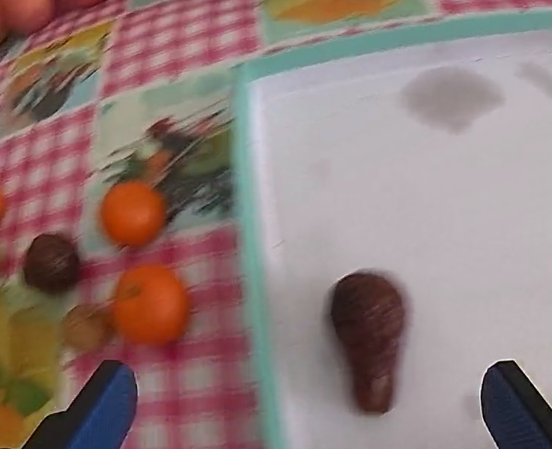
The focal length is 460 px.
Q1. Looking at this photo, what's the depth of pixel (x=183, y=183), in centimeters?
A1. Somewhere near 25.8 centimeters.

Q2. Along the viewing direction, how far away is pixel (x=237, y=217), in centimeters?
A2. The depth is 23.8 centimeters.

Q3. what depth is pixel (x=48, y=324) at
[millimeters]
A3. Estimated at 234 millimeters.

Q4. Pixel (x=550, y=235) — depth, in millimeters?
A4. Maybe 189 millimeters.

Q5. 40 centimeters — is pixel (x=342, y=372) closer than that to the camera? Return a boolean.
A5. True

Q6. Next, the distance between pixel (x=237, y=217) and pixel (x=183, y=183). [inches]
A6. Best guess: 1.7 inches.

